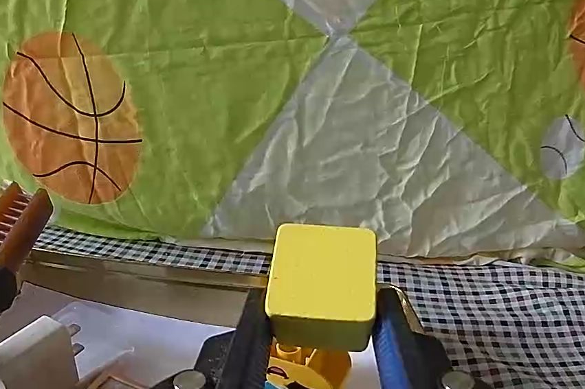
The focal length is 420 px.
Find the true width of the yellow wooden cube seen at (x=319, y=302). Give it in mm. 28 mm
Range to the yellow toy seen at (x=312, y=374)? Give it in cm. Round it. 19 cm
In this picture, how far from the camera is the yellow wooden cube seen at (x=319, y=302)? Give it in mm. 107 mm
